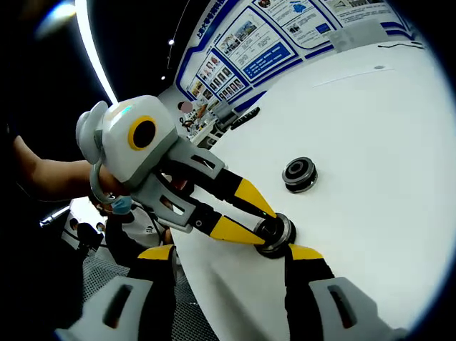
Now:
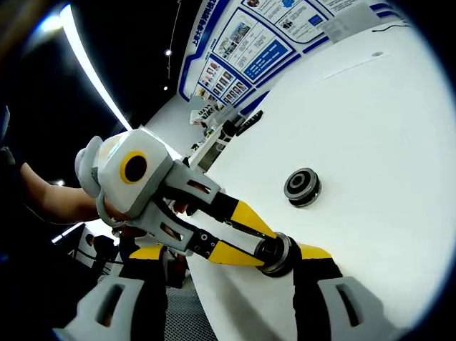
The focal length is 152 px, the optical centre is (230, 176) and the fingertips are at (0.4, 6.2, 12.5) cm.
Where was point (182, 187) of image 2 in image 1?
[186, 161]
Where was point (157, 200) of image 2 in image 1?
[157, 173]
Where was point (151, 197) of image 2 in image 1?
[151, 170]
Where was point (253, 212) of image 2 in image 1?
[256, 190]
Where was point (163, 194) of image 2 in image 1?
[161, 170]
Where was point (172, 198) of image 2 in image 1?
[171, 174]
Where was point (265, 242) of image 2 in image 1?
[265, 222]
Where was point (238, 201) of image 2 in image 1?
[242, 179]
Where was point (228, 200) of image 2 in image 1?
[232, 177]
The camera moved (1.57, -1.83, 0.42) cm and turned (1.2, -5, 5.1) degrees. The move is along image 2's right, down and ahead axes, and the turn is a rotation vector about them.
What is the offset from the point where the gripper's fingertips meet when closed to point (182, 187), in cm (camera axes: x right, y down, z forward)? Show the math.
Same point in image 1: (186, 161)
Lens distortion: small
Without the rotation = (186, 161) rotated by (-1.2, 5, -5.1) degrees = (199, 168)
Shift in y = 168 - 187 = -19 px
Pixels from centre = 168 - 176 = -8 px
Depth = (focal length * move down - pixels from centre * move ahead) / shift = (152 * (-1.83) - (-8) * 0.42) / (-19) = (-278.16 - (-3.36)) / (-19) = -274.8 / (-19) = 14.5 cm
Right of the camera = (x - centre x) * depth / focal length = (182 - 230) * 14.5 / 152 = -4.6 cm
Down from the camera = (y - centre y) * depth / focal length = (187 - 176) * 14.5 / 152 = 1.0 cm
From the fingertips = (right, down, depth) - fingertips = (-4.6, 1.0, 14.5) - (0.4, 6.2, 12.5) = (-5.0, -5.2, 2.0) cm
Would the fingertips close on that exact spot? no
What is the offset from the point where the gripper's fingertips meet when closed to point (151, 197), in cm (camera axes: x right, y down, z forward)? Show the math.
Same point in image 1: (151, 170)
Lens distortion: too large to triangulate
Estimated depth: about 13.8 cm
Right of the camera: about -8.0 cm
Down from the camera: about 2.1 cm
From the fingertips = (right, down, depth) - fingertips = (-8.0, 2.1, 13.8) - (0.4, 6.2, 12.5) = (-8.4, -4.1, 1.3) cm
Would the fingertips close on that exact spot? no
